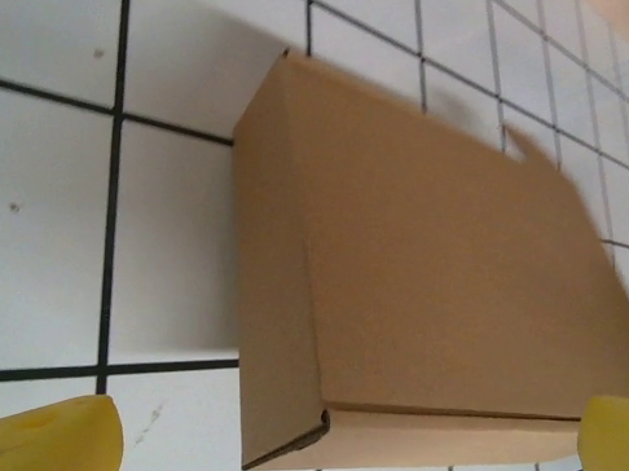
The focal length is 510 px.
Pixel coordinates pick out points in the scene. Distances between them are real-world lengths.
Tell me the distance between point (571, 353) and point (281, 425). Roughly 13.2 cm
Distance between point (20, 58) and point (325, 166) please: Roughly 11.8 cm
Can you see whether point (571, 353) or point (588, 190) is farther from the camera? Point (588, 190)
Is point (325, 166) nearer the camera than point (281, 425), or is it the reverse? Point (281, 425)
